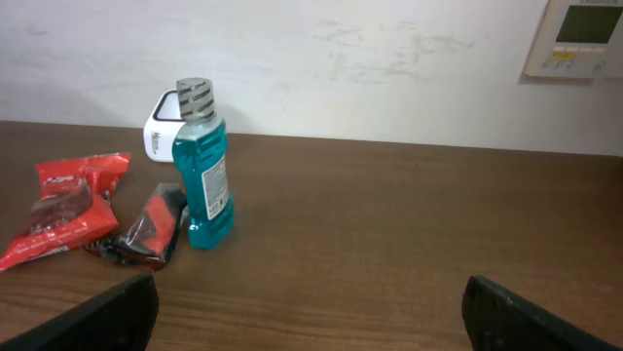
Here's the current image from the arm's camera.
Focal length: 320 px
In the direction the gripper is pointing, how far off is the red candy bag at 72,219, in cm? 20.1 cm in the pointing direction.
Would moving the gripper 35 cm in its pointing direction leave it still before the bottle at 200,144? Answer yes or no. No
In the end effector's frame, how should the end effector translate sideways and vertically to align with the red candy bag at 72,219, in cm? It's 24.5 cm left and 10.6 cm down.
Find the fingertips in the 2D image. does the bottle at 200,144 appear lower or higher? In the 2D image, the bottle at 200,144 appears higher than the fingertips.
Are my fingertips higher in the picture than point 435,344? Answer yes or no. Yes.
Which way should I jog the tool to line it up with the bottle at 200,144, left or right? Left!
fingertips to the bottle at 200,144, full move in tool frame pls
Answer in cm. It's 10.0 cm left, 2.3 cm down and 20.0 cm forward in the gripper's frame.
